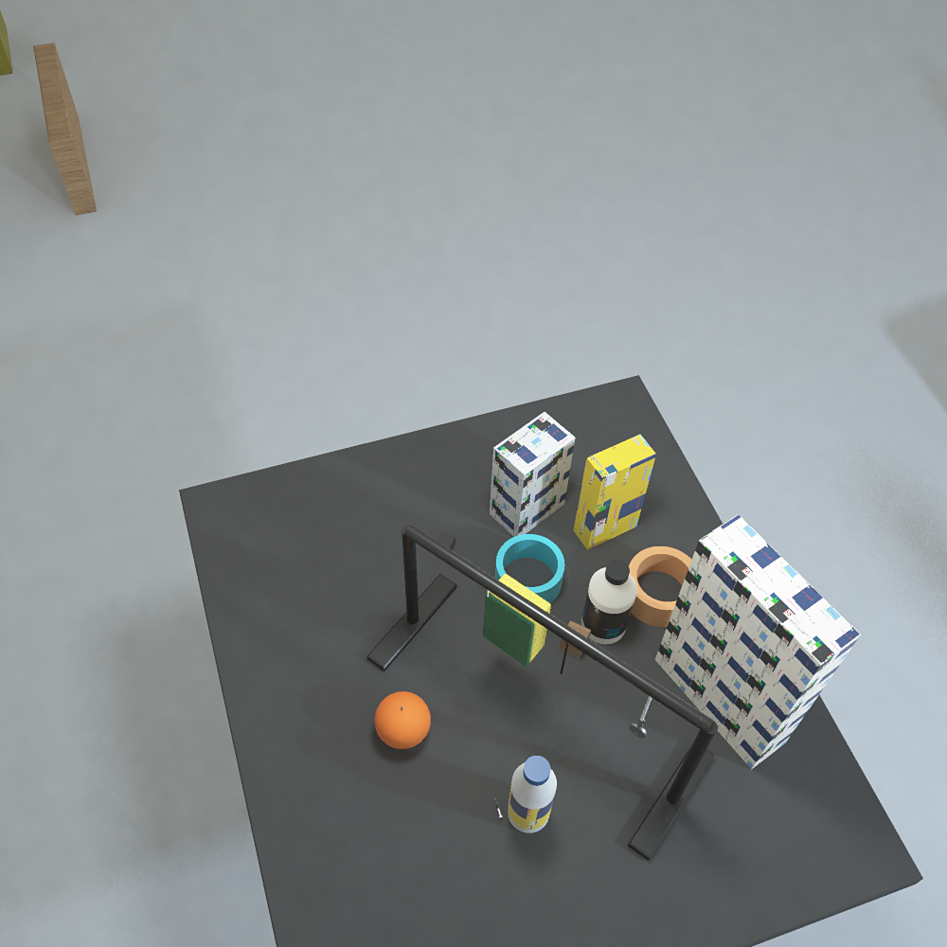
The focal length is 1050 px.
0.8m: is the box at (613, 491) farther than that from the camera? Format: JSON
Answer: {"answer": true}
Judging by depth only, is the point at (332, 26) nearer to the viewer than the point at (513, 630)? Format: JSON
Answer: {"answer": false}
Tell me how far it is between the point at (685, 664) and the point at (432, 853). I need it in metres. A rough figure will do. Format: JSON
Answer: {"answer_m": 0.4}
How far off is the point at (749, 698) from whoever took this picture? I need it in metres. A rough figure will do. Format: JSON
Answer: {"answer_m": 1.2}
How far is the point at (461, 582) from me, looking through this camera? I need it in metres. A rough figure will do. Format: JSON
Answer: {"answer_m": 1.5}
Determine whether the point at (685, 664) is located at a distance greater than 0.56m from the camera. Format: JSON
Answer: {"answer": true}
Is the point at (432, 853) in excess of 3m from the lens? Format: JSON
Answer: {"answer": false}
